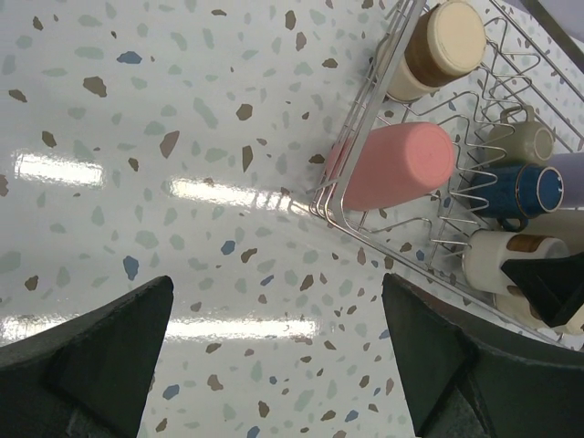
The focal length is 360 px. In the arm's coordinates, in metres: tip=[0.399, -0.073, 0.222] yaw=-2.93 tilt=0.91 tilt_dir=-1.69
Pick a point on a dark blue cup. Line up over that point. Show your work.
Dark blue cup: at (526, 192)
Going straight down, the gripper lands at: (201, 246)
Gap right in the image ≈ 0.329 m
Gap up in the image ≈ 0.058 m
Image right, in the arm's axes = (cos(yaw), sin(yaw)) = (cos(-2.93), sin(-2.93)) = (-0.978, -0.210)
Image up, in the arm's axes = (-sin(yaw), cos(yaw)) = (0.210, -0.978)
Move = gap right * image right + gap up * image up = 0.329 * (-0.978, -0.210) + 0.058 * (0.210, -0.978) = (-0.310, -0.126) m
New position = tip + move = (0.399, -0.073) + (-0.310, -0.126) = (0.089, -0.199) m
Distance to move = sqrt((-0.310)^2 + (-0.126)^2) = 0.335 m
Already lined up (within 0.02 m)? 0.335 >= 0.02, so no
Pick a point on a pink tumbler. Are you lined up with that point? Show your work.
Pink tumbler: at (406, 160)
Going straight down, the gripper lands at: (201, 246)
Gap right in the image ≈ 0.132 m
Gap up in the image ≈ 0.072 m
Image right, in the arm's axes = (cos(yaw), sin(yaw)) = (cos(-2.93), sin(-2.93)) = (-0.978, -0.210)
Image up, in the arm's axes = (-sin(yaw), cos(yaw)) = (0.210, -0.978)
Move = gap right * image right + gap up * image up = 0.132 * (-0.978, -0.210) + 0.072 * (0.210, -0.978) = (-0.114, -0.098) m
New position = tip + move = (0.399, -0.073) + (-0.114, -0.098) = (0.285, -0.171) m
Distance to move = sqrt((-0.114)^2 + (-0.098)^2) = 0.150 m
Lined up (within 0.02 m)? 0.150 >= 0.02, so no
